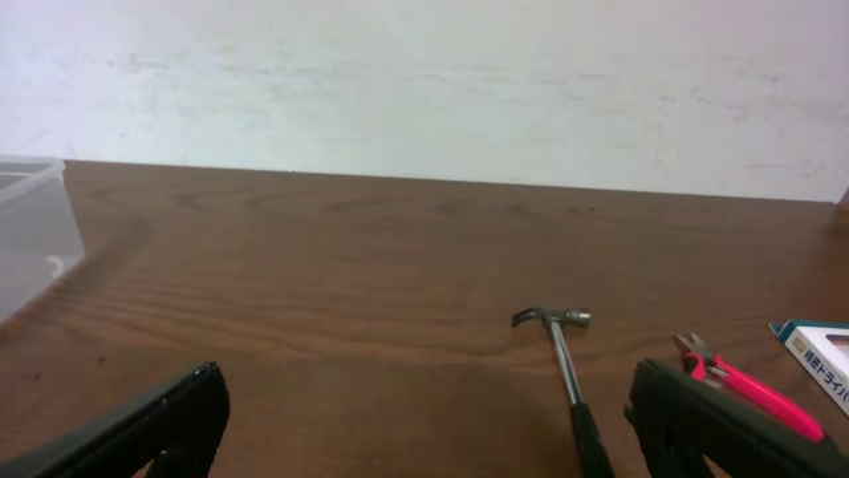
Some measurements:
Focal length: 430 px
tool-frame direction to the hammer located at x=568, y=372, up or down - Down.
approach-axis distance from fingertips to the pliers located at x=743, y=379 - 17 cm.
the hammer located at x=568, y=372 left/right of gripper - Right.
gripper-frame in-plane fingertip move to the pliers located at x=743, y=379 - 23 cm to the right, 15 cm down.
